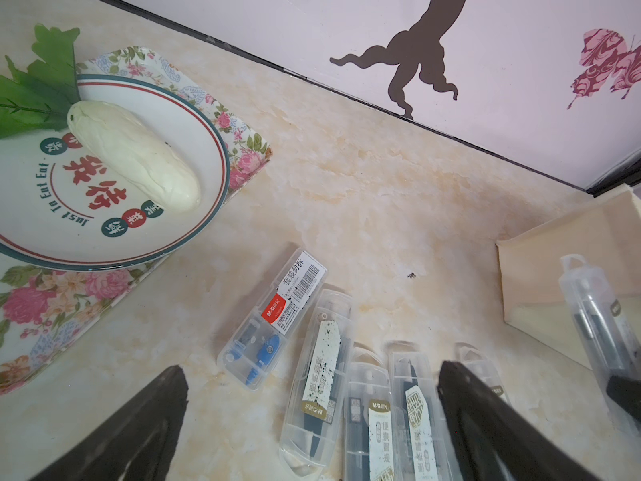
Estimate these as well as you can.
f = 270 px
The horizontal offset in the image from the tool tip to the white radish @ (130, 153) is 14.4 cm to the left.
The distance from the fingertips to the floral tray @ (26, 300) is 22.6 cm.
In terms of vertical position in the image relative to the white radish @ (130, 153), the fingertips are further down.
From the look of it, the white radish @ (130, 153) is 21.6 cm from the camera.
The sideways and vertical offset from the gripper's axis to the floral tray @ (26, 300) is 20.4 cm to the left and 4.1 cm down.
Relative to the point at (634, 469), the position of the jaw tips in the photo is higher.
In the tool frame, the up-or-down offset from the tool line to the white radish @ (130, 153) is 4.2 cm up.
